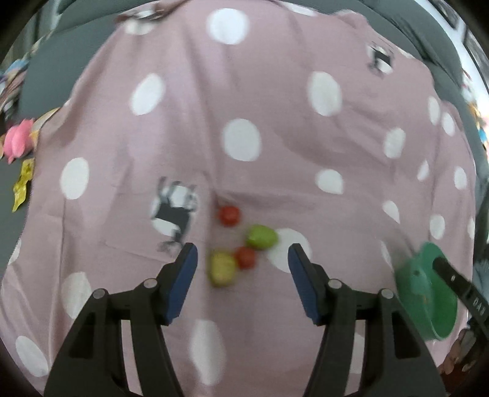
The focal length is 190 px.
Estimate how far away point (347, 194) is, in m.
0.350
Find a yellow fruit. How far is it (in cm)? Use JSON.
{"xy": [222, 269], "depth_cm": 18.7}
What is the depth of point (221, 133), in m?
0.264
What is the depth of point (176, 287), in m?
0.075
